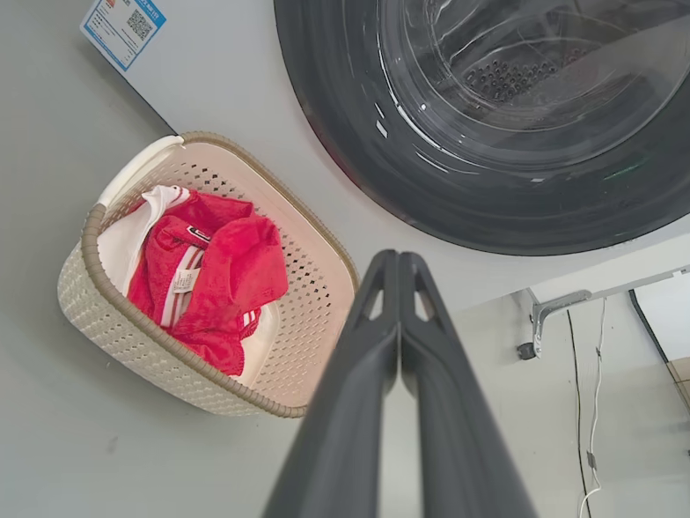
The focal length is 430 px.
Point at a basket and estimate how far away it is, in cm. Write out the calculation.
Pixel: (200, 162)
Opposite edges: (153, 383), (277, 180)
Apparent span = sqrt((277 - 153)**2 + (383 - 180)**2) = 238 px
Real span ~ 22.9 cm
Depth = focal length * real span / apparent span = 430 * 22.9 / 238 = 41.4 cm
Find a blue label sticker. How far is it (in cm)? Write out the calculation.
Pixel: (126, 21)
Opposite edges: (99, 0), (150, 40)
Apparent span = sqrt((150 - 99)**2 + (40 - 0)**2) = 65 px
Real span ~ 6.7 cm
Depth = focal length * real span / apparent span = 430 * 6.7 / 65 = 44.3 cm
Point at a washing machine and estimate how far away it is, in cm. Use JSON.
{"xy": [540, 71], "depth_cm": 43.9}
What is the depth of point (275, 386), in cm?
48.1
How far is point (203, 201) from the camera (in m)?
0.46
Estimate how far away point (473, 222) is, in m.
0.46
